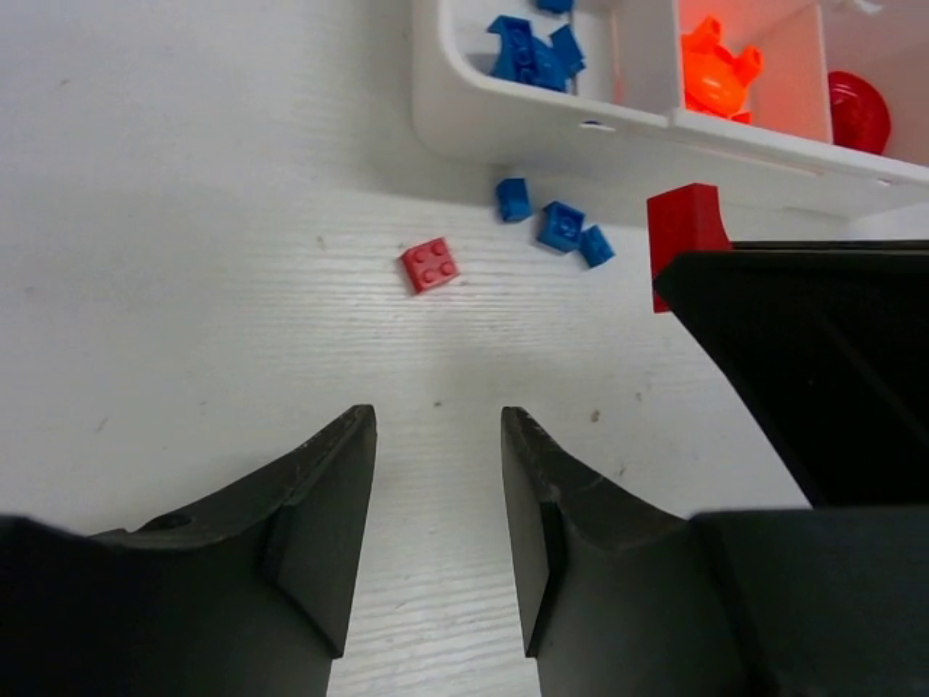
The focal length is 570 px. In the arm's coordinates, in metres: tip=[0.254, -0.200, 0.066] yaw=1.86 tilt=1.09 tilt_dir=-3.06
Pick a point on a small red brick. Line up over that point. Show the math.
Small red brick: at (430, 265)
Where the gripper would land: (391, 426)
Error right in the picture ≈ 0.010 m
Error up in the picture ≈ 0.059 m
Picture right, in the arm's axes = (cos(yaw), sin(yaw)) = (cos(1.86), sin(1.86)) = (-0.285, 0.958)
Picture up, in the arm's axes = (-sin(yaw), cos(yaw)) = (-0.958, -0.285)
Move = error right * picture right + error up * picture up = 0.010 * (-0.285, 0.958) + 0.059 * (-0.958, -0.285) = (-0.059, -0.007) m
New position = tip + move = (0.254, -0.200) + (-0.059, -0.007) = (0.195, -0.207) m
Length of the move = sqrt((-0.059)^2 + (-0.007)^2) = 0.059 m
Lined up to begin with (within 0.02 m)? 0.059 >= 0.02, so no
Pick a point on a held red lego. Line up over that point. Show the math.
Held red lego: at (684, 231)
Where the gripper would land: (391, 426)
Error right in the picture ≈ 0.051 m
Error up in the picture ≈ 0.046 m
Picture right, in the arm's axes = (cos(yaw), sin(yaw)) = (cos(1.86), sin(1.86)) = (-0.285, 0.958)
Picture up, in the arm's axes = (-sin(yaw), cos(yaw)) = (-0.958, -0.285)
Move = error right * picture right + error up * picture up = 0.051 * (-0.285, 0.958) + 0.046 * (-0.958, -0.285) = (-0.059, 0.036) m
New position = tip + move = (0.254, -0.200) + (-0.059, 0.036) = (0.195, -0.164) m
Length of the move = sqrt((-0.059)^2 + 0.036^2) = 0.069 m
Lined up to begin with (within 0.02 m)? 0.069 >= 0.02, so no
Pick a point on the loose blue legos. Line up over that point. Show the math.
Loose blue legos: at (559, 225)
Where the gripper would land: (391, 426)
Error right in the picture ≈ 0.066 m
Error up in the picture ≈ 0.082 m
Picture right, in the arm's axes = (cos(yaw), sin(yaw)) = (cos(1.86), sin(1.86)) = (-0.285, 0.958)
Picture up, in the arm's axes = (-sin(yaw), cos(yaw)) = (-0.958, -0.285)
Move = error right * picture right + error up * picture up = 0.066 * (-0.285, 0.958) + 0.082 * (-0.958, -0.285) = (-0.097, 0.040) m
New position = tip + move = (0.254, -0.200) + (-0.097, 0.040) = (0.157, -0.160) m
Length of the move = sqrt((-0.097)^2 + 0.040^2) = 0.105 m
Lined up to begin with (within 0.02 m)? 0.105 >= 0.02, so no
